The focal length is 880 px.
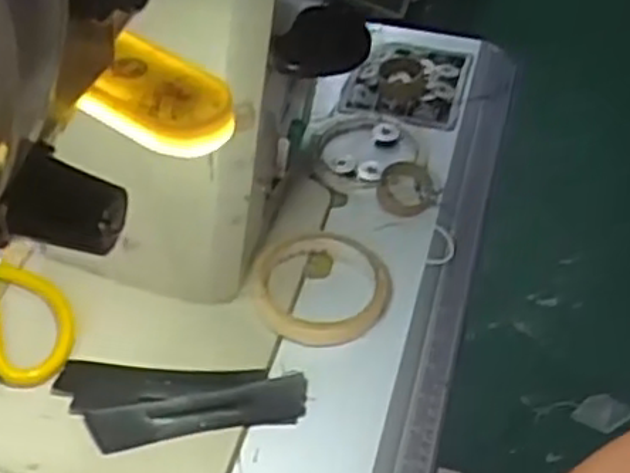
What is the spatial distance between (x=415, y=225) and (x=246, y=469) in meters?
0.23

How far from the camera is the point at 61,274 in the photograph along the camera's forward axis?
1.945 ft

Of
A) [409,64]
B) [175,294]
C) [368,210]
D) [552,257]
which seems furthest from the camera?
[552,257]

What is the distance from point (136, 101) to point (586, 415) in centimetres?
125.6

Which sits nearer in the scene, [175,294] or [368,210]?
[175,294]

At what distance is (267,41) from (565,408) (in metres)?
1.11

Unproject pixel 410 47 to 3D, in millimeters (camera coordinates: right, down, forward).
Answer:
(83, -163, 775)

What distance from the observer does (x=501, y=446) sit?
4.435 ft

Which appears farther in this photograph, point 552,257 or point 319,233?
point 552,257

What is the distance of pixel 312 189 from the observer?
2.175 ft

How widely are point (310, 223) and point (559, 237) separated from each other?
0.99m

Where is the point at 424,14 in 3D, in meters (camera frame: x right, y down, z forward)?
(0.261, -0.525, 2.133)

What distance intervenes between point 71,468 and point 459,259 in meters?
0.30

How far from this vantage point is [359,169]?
67.6cm

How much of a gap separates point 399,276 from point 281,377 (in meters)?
0.12

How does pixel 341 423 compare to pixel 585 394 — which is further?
pixel 585 394

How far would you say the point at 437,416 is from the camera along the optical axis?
55.3 cm

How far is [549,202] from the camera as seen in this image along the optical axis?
1.52 meters

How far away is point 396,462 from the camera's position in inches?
20.31

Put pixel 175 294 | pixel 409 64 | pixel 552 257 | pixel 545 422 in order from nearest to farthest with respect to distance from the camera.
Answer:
pixel 175 294
pixel 409 64
pixel 545 422
pixel 552 257

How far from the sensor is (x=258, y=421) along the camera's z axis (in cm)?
52.4

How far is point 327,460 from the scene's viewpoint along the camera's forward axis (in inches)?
19.98

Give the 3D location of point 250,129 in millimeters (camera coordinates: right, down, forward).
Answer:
(-34, -56, 474)
